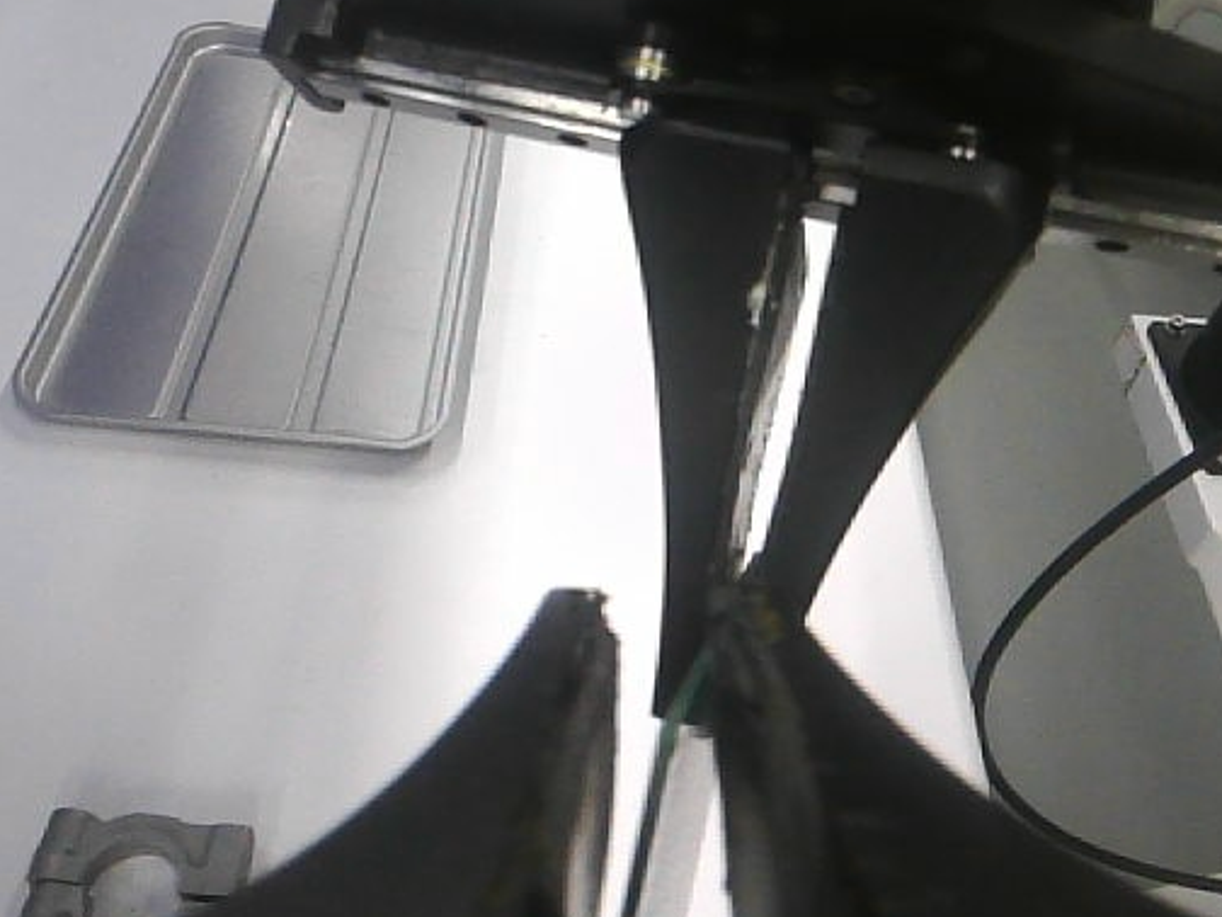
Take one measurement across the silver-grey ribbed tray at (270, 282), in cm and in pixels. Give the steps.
True size ≈ 15.8 cm
Edge pixels: (99, 203), (460, 358)
Apparent size = √((460 - 99)² + (358 - 203)²) = 393 px
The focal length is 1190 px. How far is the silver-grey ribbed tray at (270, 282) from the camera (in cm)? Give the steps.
Depth = focal length · true size / apparent size = 1190 · 15.8 / 393 = 47.8 cm
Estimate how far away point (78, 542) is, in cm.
38.3
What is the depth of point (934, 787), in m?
0.082
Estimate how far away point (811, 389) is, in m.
0.143
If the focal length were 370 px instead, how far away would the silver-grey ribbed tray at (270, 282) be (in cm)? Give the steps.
Depth = focal length · true size / apparent size = 370 · 15.8 / 393 = 14.9 cm
